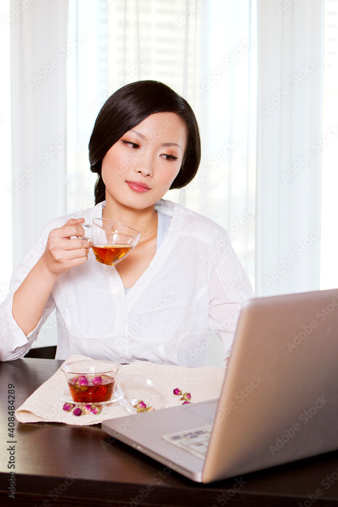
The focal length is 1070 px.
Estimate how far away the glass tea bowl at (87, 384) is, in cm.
171.3
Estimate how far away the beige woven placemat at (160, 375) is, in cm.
180.8
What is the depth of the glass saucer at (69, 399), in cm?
172.3
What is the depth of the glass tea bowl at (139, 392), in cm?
174.6
